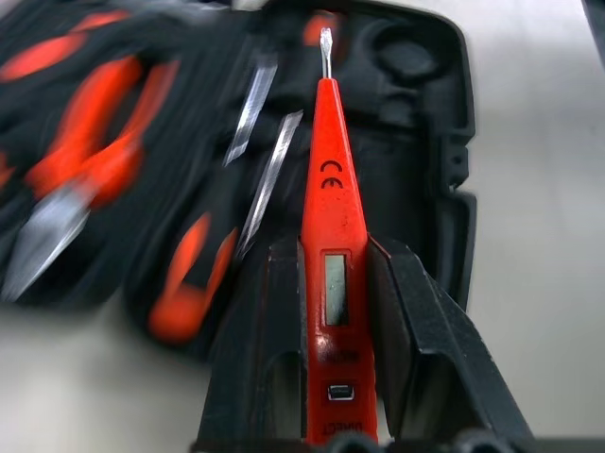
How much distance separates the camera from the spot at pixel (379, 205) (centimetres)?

Roughly 18 centimetres

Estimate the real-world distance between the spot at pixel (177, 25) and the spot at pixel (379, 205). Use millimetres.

Roughly 162 millimetres

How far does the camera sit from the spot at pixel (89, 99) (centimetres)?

Roughly 18 centimetres

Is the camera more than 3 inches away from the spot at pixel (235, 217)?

Yes

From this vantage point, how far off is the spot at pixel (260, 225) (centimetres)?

Roughly 17 centimetres

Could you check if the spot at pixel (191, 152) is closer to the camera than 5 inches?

No

